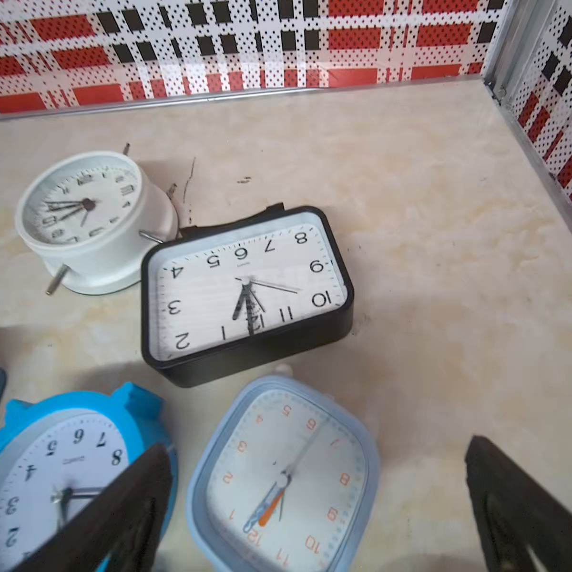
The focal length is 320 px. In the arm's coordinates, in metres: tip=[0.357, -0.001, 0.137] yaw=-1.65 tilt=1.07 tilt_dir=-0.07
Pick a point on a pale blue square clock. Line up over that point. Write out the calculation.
Pale blue square clock: at (281, 475)
Where the gripper would land: (318, 488)
Error right in the picture ~ -0.019 m
Error up in the picture ~ 0.004 m
Picture right, in the arm's axes = (cos(yaw), sin(yaw)) = (cos(-1.65), sin(-1.65)) = (-0.079, -0.997)
Picture up, in the arm's axes = (-sin(yaw), cos(yaw)) = (0.997, -0.079)
Move = error right * picture right + error up * picture up = -0.019 * (-0.079, -0.997) + 0.004 * (0.997, -0.079) = (0.005, 0.019) m
Goal = tip + move = (0.357, -0.001) + (0.005, 0.019) = (0.362, 0.018) m
Length of the move = sqrt(0.005**2 + 0.019**2) = 0.01965 m
Lined up to begin with (within 0.02 m)? 0.01965 < 0.02, so yes
